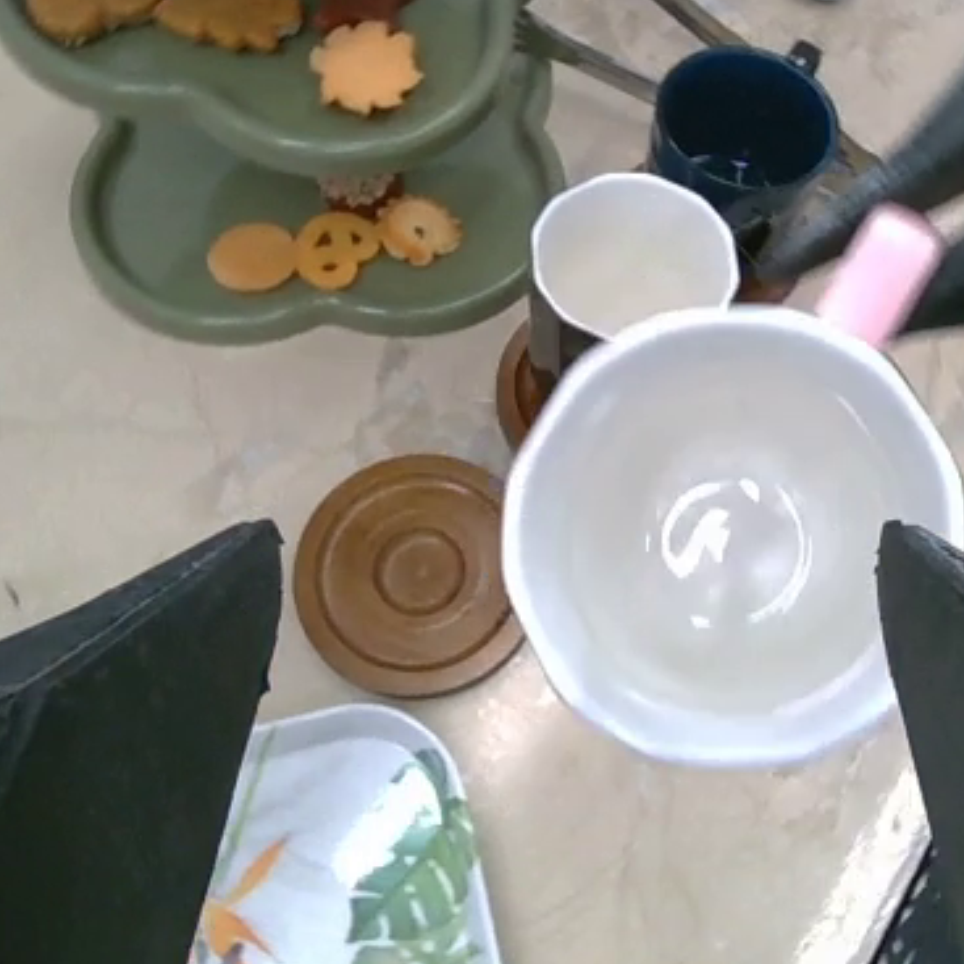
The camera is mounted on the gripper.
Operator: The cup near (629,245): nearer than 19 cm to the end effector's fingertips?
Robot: nope
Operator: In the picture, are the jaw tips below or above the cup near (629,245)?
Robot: below
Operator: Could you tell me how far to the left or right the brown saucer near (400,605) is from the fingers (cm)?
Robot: 9.2 cm to the left
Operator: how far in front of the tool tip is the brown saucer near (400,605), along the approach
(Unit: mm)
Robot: around 142 mm
